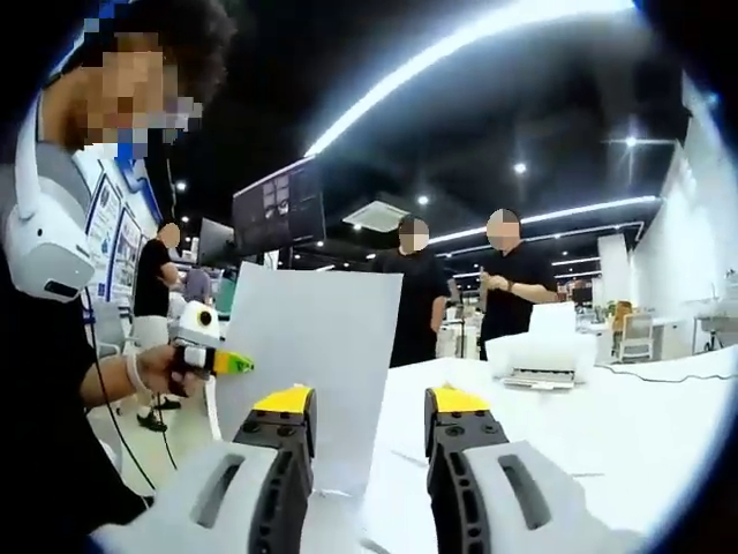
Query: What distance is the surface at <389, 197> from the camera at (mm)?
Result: Roughly 3465 millimetres from the viewpoint.
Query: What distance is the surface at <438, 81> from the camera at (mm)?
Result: Roughly 1597 millimetres from the viewpoint.
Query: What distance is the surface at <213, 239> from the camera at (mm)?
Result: Roughly 1516 millimetres from the viewpoint.
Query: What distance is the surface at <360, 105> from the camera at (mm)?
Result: Roughly 1564 millimetres from the viewpoint.
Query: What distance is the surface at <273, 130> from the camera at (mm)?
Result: Roughly 2201 millimetres from the viewpoint.
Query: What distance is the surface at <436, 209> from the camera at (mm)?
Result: Roughly 3880 millimetres from the viewpoint.
